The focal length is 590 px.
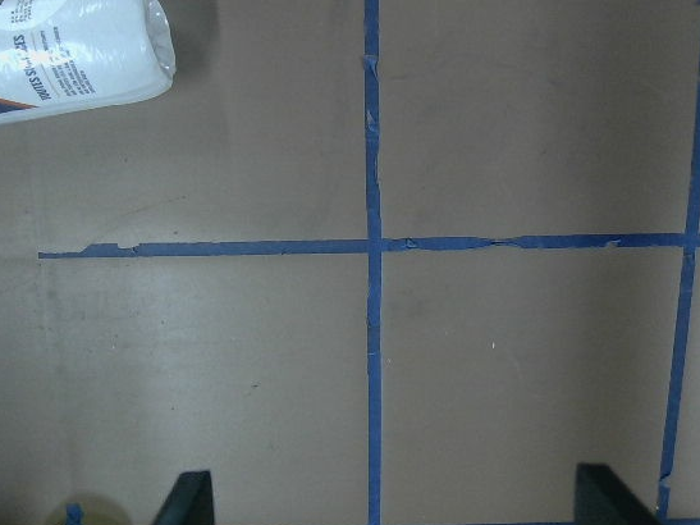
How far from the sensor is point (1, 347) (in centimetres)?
45.3

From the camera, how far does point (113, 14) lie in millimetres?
343

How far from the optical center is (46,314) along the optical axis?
1.470ft

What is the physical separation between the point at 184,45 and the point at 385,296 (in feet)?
0.756

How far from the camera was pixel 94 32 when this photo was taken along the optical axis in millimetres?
343

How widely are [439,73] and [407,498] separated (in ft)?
1.092

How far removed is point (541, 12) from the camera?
0.411 meters

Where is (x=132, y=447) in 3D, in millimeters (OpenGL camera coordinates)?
(-173, -147, -470)

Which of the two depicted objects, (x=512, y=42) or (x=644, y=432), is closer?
(x=512, y=42)

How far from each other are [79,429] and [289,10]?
1.166 feet

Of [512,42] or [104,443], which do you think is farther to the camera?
[104,443]

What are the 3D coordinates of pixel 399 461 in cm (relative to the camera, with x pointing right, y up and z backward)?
(4.0, -16.0, -47.6)

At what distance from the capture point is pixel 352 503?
483mm

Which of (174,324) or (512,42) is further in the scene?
(174,324)

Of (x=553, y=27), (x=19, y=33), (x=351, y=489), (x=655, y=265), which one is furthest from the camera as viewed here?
(x=351, y=489)

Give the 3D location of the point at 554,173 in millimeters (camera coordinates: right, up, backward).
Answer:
(150, 65, -433)

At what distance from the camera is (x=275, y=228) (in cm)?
43.8

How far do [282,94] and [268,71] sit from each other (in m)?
0.018

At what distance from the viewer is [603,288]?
450 mm

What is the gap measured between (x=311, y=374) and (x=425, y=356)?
9.0 centimetres

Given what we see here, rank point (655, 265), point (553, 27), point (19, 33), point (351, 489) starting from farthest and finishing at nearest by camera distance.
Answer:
point (351, 489), point (655, 265), point (553, 27), point (19, 33)

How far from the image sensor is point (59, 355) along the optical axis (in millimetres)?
455

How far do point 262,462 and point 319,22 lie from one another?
337mm
